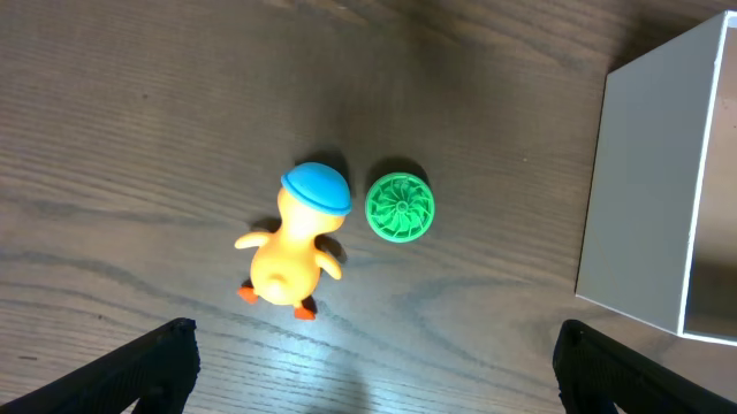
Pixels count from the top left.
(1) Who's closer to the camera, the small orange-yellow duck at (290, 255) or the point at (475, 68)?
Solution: Closer: the small orange-yellow duck at (290, 255)
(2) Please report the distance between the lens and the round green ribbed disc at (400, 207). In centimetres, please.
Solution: 27.4 cm, roughly.
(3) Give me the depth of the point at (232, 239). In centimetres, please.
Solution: The depth is 29.6 cm.
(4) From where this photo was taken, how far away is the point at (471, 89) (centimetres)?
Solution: Approximately 30.4 cm.
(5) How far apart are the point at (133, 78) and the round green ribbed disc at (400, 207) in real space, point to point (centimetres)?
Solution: Looks like 23.4 cm.
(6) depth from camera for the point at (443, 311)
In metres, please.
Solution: That's 0.302 m.
